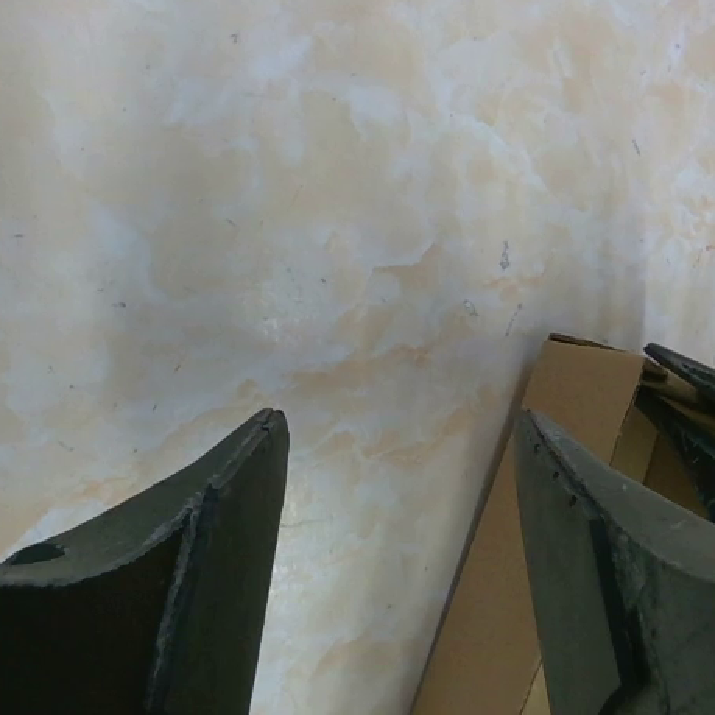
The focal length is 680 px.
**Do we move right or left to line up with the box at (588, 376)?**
right

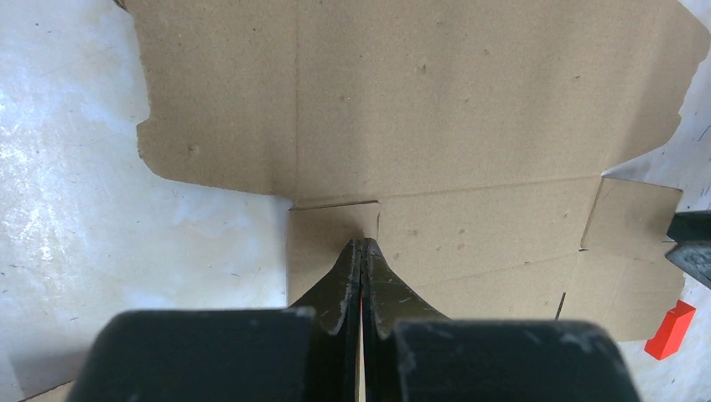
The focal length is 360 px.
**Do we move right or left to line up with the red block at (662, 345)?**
right

